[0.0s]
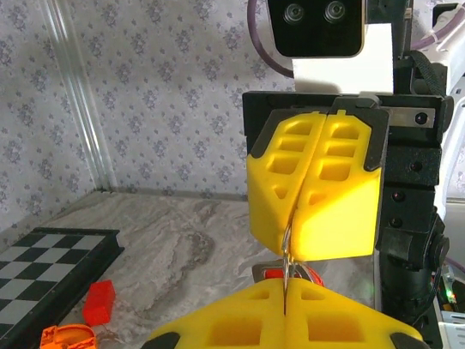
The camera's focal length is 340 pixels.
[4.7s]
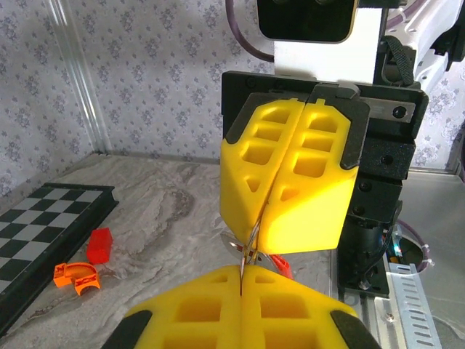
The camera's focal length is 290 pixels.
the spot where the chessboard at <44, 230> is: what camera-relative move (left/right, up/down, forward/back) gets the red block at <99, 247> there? 11.1 centimeters to the left, 2.3 centimeters up, 2.4 centimeters forward
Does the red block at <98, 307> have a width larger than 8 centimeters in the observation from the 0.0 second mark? No
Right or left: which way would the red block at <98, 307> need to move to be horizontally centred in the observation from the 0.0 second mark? Right
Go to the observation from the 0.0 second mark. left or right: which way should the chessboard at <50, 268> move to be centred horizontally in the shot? Right
